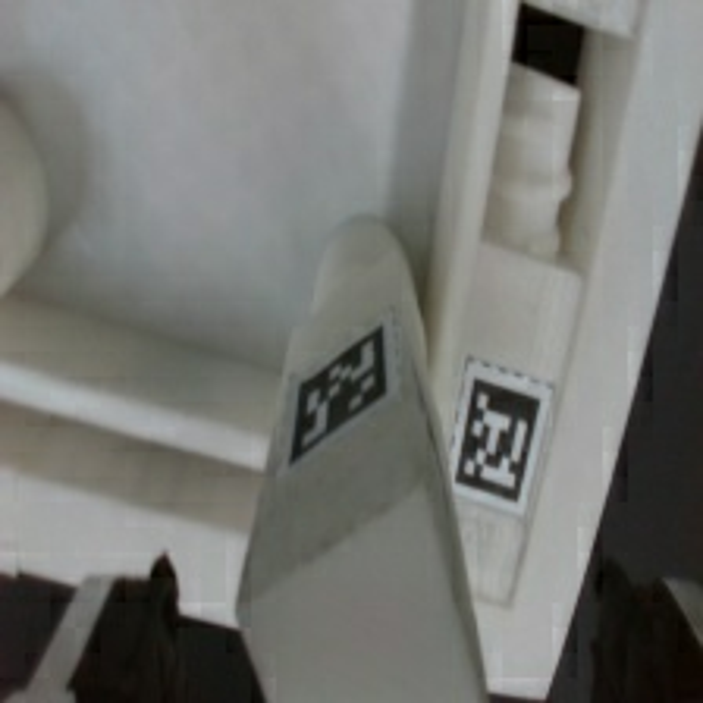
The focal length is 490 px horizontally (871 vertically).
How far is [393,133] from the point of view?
0.15 meters

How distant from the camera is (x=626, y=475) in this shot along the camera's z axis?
0.601 feet

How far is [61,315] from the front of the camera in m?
0.15

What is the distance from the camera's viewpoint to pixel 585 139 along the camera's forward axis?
0.14 m

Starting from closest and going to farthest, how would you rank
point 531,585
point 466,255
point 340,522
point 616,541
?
point 340,522 → point 466,255 → point 531,585 → point 616,541

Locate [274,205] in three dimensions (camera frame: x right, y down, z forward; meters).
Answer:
(-0.025, -0.024, 0.152)

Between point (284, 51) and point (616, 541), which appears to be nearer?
point (284, 51)

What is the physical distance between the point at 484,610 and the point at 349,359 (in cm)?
8.2

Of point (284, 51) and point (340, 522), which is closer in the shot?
point (340, 522)

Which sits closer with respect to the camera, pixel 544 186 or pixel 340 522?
pixel 340 522

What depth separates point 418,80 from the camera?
0.478 ft

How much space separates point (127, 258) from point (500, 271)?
0.11m

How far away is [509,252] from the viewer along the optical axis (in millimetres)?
133

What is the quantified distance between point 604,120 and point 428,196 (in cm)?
4.9

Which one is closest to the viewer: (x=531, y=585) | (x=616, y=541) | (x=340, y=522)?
(x=340, y=522)

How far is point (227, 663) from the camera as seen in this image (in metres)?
0.20

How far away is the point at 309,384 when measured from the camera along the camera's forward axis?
107 millimetres

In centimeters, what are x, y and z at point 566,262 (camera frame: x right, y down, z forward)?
(5.9, -1.3, 13.9)

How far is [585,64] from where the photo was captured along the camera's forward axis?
14.4 cm

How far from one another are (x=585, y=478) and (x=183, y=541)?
12.0cm

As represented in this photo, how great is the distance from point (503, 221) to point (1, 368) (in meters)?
0.14

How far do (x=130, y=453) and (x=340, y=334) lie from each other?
0.08 metres

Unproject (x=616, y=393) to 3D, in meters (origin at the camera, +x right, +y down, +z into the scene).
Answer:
(0.074, 0.008, 0.141)
